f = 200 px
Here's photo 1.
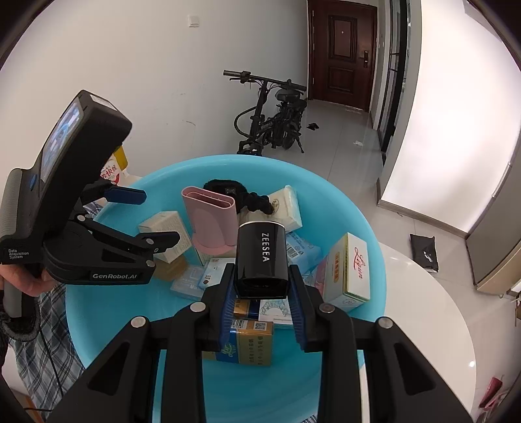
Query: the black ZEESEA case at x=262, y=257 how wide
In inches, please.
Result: About 1.1 inches.
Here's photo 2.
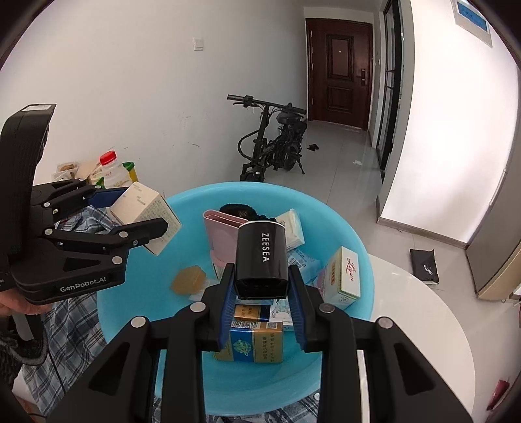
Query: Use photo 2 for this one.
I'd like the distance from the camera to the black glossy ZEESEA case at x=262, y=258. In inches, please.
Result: About 4.3 inches.
